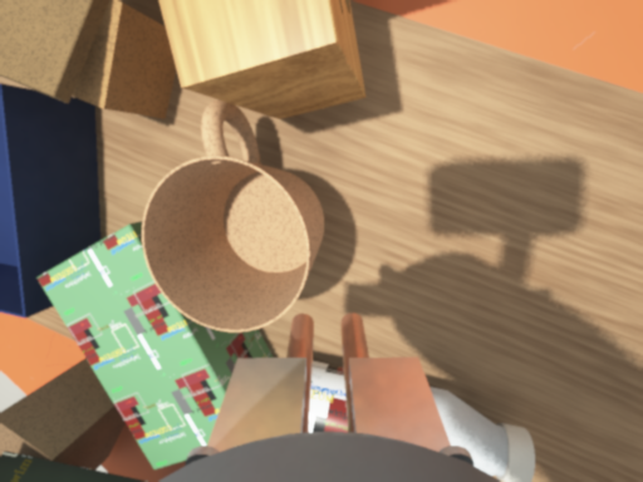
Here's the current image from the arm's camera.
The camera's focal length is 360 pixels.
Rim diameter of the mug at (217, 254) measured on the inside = 0.08 metres
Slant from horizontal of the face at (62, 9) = 15°
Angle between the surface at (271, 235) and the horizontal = 0°
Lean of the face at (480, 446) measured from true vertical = 45°
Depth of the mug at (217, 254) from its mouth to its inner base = 0.07 metres
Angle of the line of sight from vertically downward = 18°
